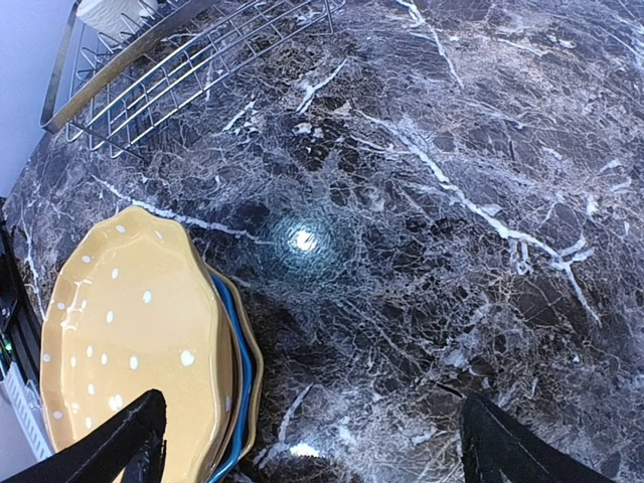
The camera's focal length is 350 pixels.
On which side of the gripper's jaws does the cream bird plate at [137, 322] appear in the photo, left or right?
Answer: left
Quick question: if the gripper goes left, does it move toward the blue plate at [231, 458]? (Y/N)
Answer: Y
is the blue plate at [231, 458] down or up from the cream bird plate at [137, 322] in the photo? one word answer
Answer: down
